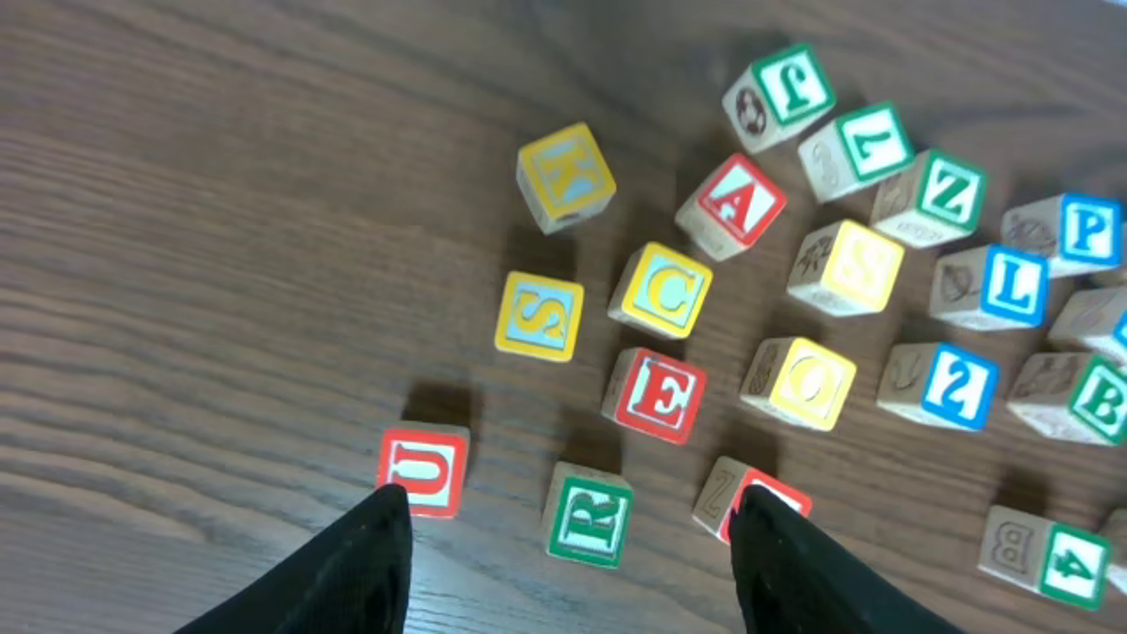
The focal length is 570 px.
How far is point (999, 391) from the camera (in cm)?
27.1
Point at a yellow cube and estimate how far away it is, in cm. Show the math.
Position in the image: (541, 302)
Edges: (500, 309), (577, 324)
Apparent size = sqrt((577 - 500)^2 + (324 - 309)^2) = 78 px
Physical size: about 3.0 cm
Depth = focal length * physical size / apparent size = 570 * 3.0 / 78 = 21.9 cm
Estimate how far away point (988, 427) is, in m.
0.269
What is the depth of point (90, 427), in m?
0.221
